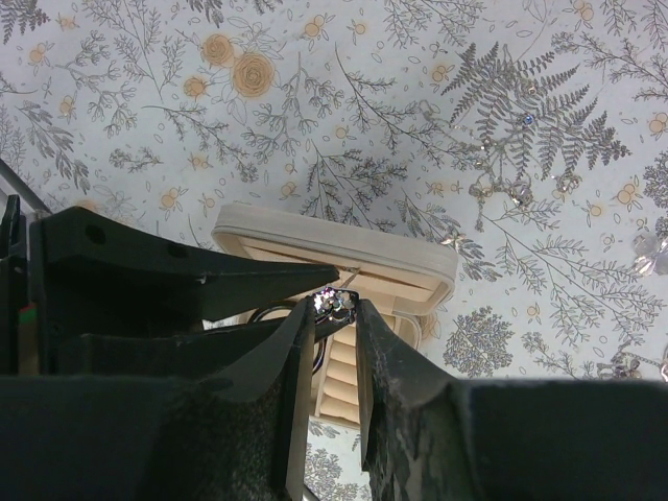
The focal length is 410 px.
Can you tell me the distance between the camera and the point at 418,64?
0.344 m

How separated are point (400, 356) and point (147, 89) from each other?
38.8cm

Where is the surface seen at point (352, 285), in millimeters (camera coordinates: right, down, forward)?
(12, 24, 331)

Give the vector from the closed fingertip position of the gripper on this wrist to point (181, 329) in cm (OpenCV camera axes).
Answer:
(-7.0, 1.5, 3.4)

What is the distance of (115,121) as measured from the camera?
1.260 ft

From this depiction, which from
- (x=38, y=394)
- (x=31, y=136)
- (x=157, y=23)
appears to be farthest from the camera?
(x=31, y=136)

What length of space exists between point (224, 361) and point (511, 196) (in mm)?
277

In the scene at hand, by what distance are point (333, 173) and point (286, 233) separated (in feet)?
0.430

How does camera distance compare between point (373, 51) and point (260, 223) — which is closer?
point (260, 223)

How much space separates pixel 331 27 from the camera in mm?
352

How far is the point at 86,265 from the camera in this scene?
0.136 metres

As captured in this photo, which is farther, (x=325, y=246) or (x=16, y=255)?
(x=325, y=246)

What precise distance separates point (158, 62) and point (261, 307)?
0.293m

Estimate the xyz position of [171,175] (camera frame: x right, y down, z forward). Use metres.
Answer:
(-0.155, -0.074, 0.380)

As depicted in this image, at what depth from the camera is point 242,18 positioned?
362 mm

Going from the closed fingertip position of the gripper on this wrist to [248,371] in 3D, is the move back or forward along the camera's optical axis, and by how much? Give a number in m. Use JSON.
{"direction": "back", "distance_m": 0.068}

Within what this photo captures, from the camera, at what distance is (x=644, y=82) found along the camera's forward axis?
0.322 metres

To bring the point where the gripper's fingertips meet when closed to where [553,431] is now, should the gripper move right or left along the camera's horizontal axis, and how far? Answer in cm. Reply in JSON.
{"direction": "right", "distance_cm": 1.8}

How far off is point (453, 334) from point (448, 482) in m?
0.336

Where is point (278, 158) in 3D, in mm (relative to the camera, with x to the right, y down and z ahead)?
(-53, -87, 365)

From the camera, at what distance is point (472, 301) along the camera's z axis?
0.350 metres

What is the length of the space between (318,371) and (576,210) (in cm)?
25.3

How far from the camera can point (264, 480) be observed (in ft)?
0.200

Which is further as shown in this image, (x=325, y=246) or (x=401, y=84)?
(x=401, y=84)

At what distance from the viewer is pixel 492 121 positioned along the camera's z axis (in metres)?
0.339

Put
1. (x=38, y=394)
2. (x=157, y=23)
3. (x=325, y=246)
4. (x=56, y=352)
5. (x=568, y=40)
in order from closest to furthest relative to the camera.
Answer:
(x=38, y=394) → (x=56, y=352) → (x=325, y=246) → (x=568, y=40) → (x=157, y=23)

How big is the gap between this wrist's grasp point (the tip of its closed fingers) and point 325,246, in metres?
0.096
